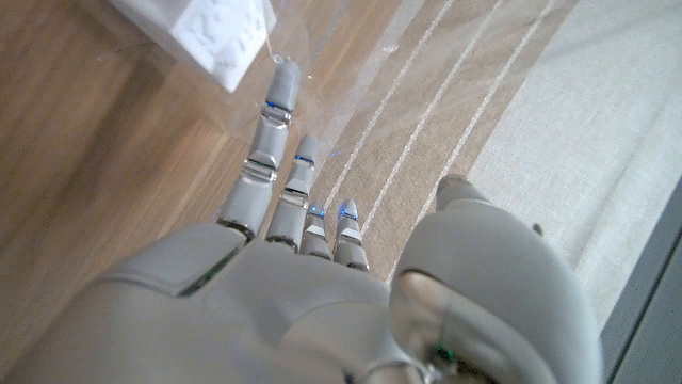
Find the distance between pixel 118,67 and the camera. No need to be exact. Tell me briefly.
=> Roughly 5 inches from the viewpoint.
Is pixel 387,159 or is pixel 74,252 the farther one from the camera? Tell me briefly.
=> Pixel 387,159.
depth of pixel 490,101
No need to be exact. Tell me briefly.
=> 24 inches.
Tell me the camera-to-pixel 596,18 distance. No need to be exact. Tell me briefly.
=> Looks like 24 inches.
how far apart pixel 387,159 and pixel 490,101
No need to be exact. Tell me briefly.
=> 12 inches
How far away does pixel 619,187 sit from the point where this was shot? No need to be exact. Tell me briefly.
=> I'd say 23 inches.
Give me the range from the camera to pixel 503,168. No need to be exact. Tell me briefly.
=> About 23 inches.
